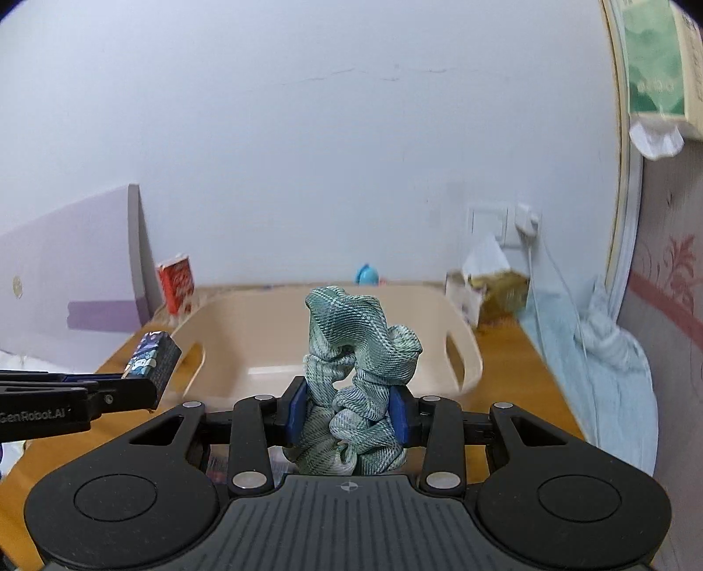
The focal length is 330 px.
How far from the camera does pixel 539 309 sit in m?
0.626

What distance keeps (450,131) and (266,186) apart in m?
0.398

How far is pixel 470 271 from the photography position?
1.801 feet

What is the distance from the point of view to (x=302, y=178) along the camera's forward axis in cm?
63.6

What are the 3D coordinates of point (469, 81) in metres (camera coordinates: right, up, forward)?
(0.236, 0.451, 0.504)

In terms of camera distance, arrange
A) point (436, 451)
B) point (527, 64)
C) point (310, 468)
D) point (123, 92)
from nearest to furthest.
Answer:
point (436, 451) < point (310, 468) < point (527, 64) < point (123, 92)

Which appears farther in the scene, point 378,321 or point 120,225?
point 120,225

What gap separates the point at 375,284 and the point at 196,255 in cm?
45.7

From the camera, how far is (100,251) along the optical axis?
67.5cm

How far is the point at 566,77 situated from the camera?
454mm

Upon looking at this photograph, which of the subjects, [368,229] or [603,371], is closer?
[603,371]

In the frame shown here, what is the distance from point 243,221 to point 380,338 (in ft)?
2.166

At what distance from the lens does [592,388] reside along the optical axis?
17.47 inches

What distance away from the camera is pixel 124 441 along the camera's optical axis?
0.198 ft

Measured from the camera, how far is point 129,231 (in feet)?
2.170

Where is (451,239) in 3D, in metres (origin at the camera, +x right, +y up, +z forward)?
(0.213, 0.146, 0.661)

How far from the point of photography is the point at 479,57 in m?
0.476

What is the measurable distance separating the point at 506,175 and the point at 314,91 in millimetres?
427

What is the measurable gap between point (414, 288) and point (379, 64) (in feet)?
1.542

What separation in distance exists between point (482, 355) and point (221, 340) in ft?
1.203

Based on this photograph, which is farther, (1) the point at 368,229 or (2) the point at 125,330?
(2) the point at 125,330

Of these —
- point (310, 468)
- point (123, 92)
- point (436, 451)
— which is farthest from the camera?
point (123, 92)

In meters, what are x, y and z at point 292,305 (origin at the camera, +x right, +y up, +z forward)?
(-0.073, 0.004, 0.408)
